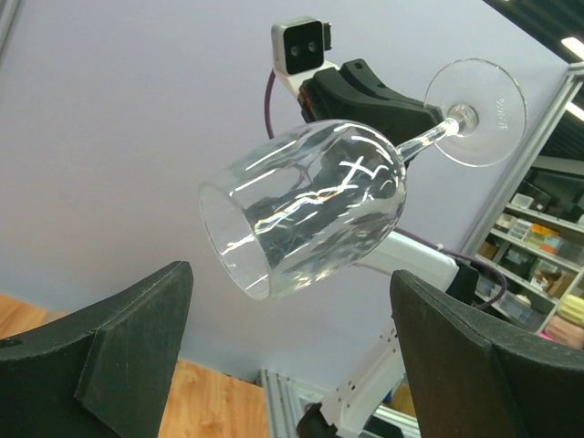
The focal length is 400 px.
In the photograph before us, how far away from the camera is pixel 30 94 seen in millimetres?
711

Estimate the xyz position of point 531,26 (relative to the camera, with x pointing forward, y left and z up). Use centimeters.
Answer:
(279.6, -171.0, 137.7)

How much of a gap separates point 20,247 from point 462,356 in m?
0.901

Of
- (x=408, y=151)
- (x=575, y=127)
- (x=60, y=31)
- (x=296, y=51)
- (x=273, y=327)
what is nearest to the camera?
(x=408, y=151)

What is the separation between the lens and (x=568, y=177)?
4484 millimetres

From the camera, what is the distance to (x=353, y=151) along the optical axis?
0.180 m

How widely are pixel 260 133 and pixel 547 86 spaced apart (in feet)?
2.044

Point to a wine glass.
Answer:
[307,205]

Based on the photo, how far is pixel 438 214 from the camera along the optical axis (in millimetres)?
884

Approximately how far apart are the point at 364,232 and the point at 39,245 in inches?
31.68

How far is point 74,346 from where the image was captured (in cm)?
7.1

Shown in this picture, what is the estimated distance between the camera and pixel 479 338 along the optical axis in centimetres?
7.9

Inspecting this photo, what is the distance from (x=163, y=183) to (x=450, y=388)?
0.767 m

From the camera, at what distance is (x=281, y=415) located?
79.9 cm

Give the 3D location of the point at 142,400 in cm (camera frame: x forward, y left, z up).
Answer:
(10.2, 3.9, -4.8)

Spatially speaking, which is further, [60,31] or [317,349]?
[317,349]

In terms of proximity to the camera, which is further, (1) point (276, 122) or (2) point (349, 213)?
(1) point (276, 122)

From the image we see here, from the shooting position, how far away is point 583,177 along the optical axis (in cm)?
434.4
